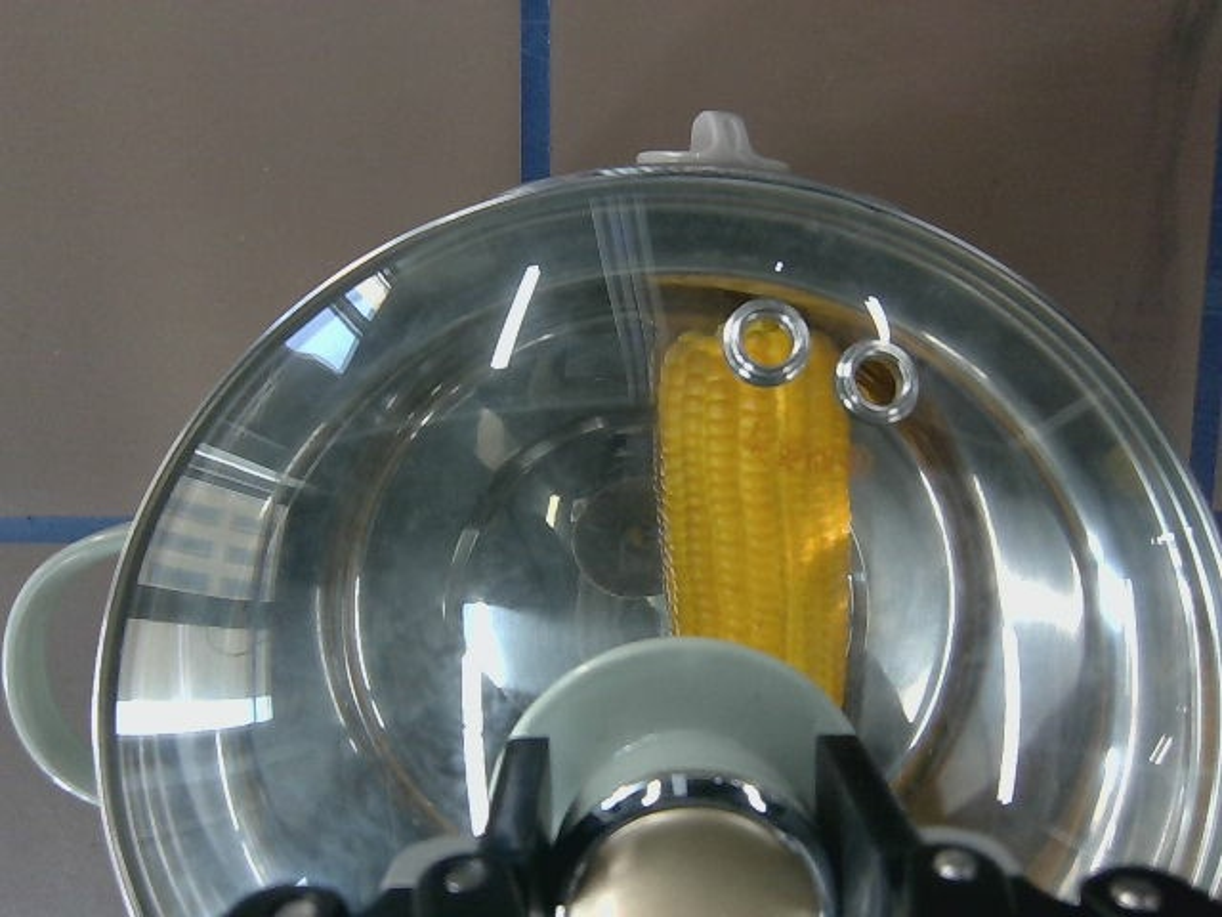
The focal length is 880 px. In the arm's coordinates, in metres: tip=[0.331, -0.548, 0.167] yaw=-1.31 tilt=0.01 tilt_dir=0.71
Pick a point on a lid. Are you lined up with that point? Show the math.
Lid: at (396, 526)
Spot straight below the gripper: (682, 784)
Offset right in the image ≈ -0.074 m
Offset up in the image ≈ 0.032 m
Image right, in the arm's axes = (cos(yaw), sin(yaw)) = (cos(-1.31), sin(-1.31)) = (0.258, -0.966)
Image up, in the arm's axes = (-sin(yaw), cos(yaw)) = (0.966, 0.258)
Move = offset right × image right + offset up × image up = -0.074 × (0.258, -0.966) + 0.032 × (0.966, 0.258) = (0.012, 0.080) m
Target = tip + move = (0.331, -0.548) + (0.012, 0.080) = (0.343, -0.468) m
Distance to move = √(0.012² + 0.080²) = 0.081 m
Lined up (within 0.02 m)? 0.081 ≥ 0.02, so no
